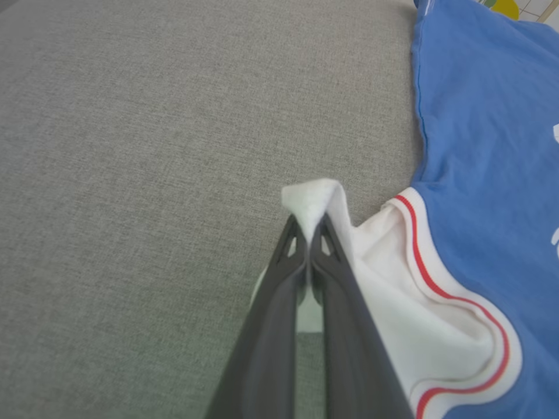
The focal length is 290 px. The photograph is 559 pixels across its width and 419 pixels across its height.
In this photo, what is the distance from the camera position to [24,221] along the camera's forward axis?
0.148 m

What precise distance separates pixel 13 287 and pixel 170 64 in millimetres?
161

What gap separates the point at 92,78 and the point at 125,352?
173 millimetres

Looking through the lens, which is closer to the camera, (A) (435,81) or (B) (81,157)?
(B) (81,157)

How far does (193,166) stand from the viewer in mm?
165

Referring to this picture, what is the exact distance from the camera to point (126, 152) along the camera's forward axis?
166 mm

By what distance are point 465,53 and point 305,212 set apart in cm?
26.8

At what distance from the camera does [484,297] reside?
5.29 inches

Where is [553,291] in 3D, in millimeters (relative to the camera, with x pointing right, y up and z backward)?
(149, -46, -143)

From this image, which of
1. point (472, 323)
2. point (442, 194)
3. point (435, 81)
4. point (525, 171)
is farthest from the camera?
point (435, 81)

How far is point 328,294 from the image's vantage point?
72 mm

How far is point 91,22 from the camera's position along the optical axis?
22.0cm

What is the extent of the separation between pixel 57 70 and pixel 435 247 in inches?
10.42

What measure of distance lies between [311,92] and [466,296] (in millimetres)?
156

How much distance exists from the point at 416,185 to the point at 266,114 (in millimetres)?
102

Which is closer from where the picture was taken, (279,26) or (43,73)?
(43,73)

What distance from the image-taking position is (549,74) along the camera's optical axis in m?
0.252

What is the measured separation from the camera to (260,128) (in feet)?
0.586

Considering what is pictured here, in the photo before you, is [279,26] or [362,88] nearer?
[362,88]

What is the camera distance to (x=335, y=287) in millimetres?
72

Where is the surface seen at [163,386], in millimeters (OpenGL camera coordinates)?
(-50, -77, -127)

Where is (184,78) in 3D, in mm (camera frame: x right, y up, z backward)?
(-65, 90, -194)

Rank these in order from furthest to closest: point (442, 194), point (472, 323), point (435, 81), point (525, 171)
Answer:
point (435, 81)
point (525, 171)
point (442, 194)
point (472, 323)
